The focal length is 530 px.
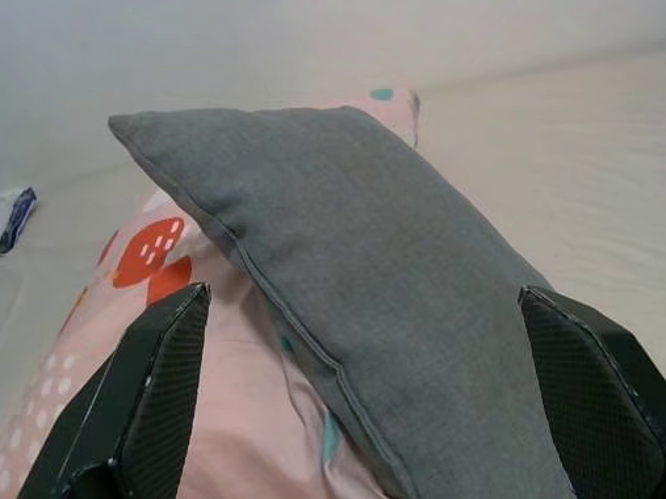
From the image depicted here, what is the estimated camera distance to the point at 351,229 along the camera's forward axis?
1.129ft

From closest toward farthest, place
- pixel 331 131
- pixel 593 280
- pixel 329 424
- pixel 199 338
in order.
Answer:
pixel 199 338 < pixel 329 424 < pixel 331 131 < pixel 593 280

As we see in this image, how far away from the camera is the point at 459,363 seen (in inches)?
12.35

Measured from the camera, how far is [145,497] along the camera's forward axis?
0.07m

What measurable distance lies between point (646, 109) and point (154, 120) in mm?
809

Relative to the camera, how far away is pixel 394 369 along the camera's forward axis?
0.31m

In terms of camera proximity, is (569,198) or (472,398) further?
(569,198)

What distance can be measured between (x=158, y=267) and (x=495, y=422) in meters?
0.32

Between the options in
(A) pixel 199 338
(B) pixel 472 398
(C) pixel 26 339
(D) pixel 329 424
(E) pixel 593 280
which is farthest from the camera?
(C) pixel 26 339

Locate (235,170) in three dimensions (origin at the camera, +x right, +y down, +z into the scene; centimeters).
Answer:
(-6.6, -5.3, 34.9)

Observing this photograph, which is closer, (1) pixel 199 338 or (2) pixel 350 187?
(1) pixel 199 338

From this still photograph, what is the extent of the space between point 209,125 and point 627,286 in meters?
0.47

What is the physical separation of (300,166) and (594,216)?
0.48 metres

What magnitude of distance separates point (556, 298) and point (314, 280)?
0.754 ft

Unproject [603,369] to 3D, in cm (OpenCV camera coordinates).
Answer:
(4.1, 1.8, 8.1)

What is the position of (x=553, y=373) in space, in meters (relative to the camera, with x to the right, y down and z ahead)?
(0.041, 0.023, 0.100)

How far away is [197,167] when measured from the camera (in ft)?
1.14

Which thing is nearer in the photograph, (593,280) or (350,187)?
(350,187)

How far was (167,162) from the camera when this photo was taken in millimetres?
350

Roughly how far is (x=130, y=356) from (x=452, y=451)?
0.25 metres

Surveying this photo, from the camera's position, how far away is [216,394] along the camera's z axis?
1.262 feet

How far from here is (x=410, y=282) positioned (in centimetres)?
33.4

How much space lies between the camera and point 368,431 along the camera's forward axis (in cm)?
31.0
